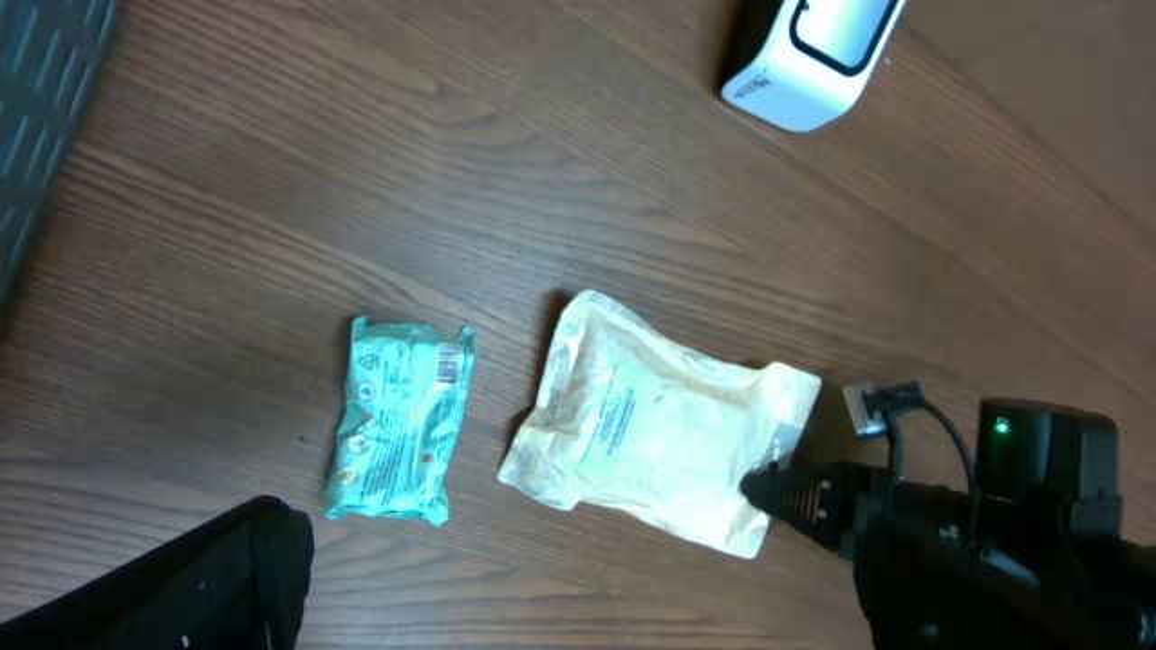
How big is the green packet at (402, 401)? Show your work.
Real size ≈ 11.3 cm
Opposite edges: (385, 515), (415, 326)
Size in the image = √((415 − 385)² + (515 − 326)²) = 191 px
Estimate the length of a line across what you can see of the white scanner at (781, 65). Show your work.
Real size ≈ 10.2 cm
Opposite edges: (728, 65), (875, 65)
Size in the image = 875 − 728 = 147 px
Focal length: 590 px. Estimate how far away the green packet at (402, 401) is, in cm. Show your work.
Depth = focal length × real size / size in the image = 590 × 11.3 / 191 = 34.9 cm
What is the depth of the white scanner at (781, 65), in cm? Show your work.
Depth = focal length × real size / size in the image = 590 × 10.2 / 147 = 40.9 cm
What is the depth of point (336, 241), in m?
0.356
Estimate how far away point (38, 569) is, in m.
0.312
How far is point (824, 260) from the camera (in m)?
0.498
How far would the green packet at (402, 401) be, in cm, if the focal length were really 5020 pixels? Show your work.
Depth = focal length × real size / size in the image = 5020 × 11.3 / 191 = 297.0 cm
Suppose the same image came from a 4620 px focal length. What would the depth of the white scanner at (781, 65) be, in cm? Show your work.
Depth = focal length × real size / size in the image = 4620 × 10.2 / 147 = 320.6 cm
